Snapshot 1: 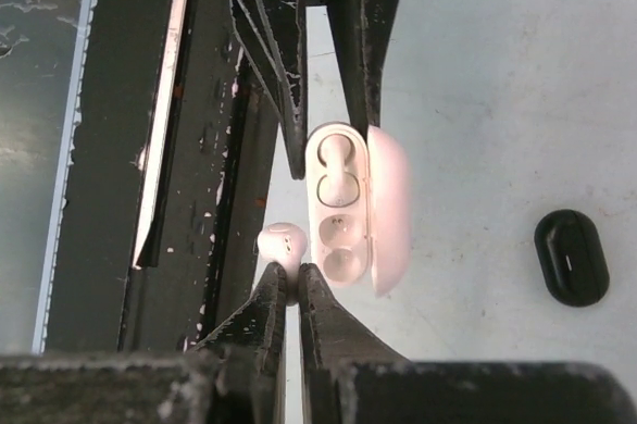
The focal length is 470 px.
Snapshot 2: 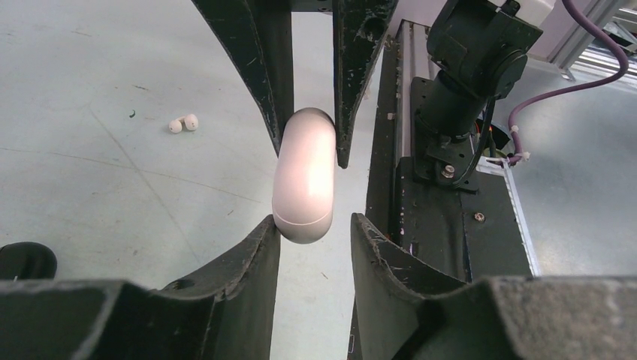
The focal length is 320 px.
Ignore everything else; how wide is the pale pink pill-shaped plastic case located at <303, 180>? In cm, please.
2.4

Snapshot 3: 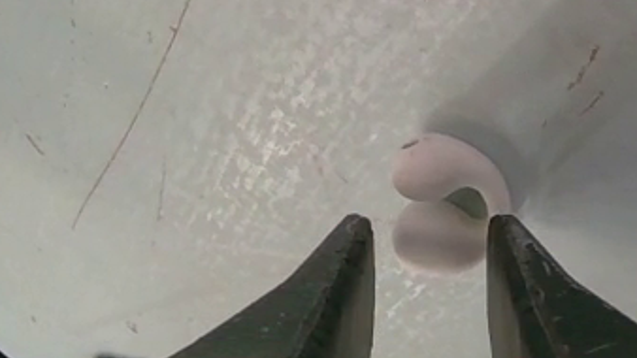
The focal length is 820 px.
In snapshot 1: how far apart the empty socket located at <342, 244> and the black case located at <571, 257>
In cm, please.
20.7

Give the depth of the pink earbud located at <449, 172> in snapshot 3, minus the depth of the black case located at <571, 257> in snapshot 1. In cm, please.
-15.4

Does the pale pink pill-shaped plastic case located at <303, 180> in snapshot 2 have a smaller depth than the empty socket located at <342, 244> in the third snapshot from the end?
Yes.

